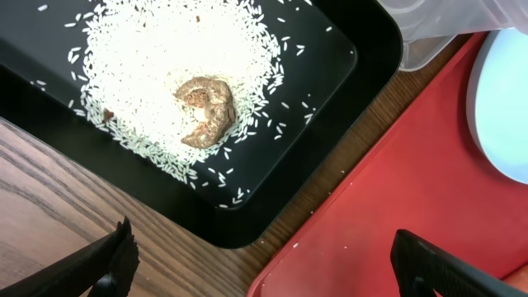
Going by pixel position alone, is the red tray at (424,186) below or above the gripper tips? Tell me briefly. In the photo, the red tray at (424,186) is above the gripper tips.
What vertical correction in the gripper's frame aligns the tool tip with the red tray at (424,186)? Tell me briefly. It's 2.6 inches down.
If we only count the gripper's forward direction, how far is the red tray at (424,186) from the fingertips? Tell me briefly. About 5.3 inches.
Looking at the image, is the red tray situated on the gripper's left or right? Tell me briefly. Should be right.
